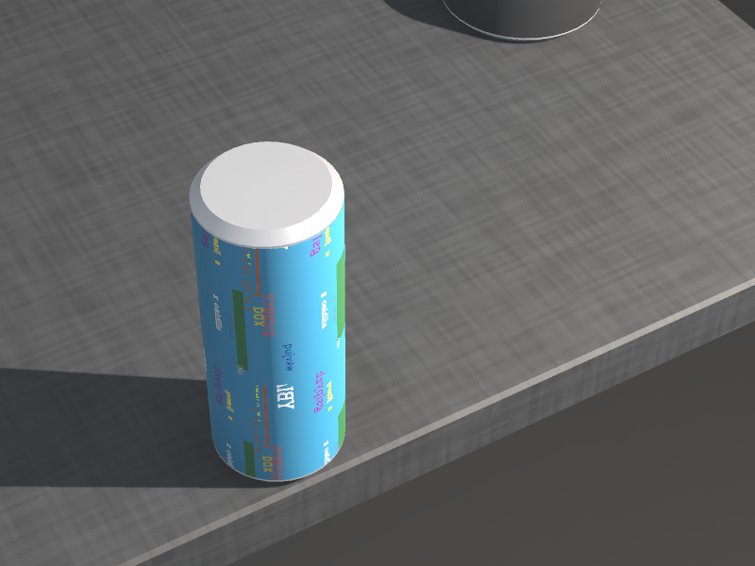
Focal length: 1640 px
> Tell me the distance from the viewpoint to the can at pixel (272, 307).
56.3 cm
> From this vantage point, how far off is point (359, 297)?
70.8 cm
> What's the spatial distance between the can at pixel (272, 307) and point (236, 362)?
3.5 cm
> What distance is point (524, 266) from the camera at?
72.3 cm
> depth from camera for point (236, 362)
58.8 cm
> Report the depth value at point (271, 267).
55.0 cm
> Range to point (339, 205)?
55.7 cm
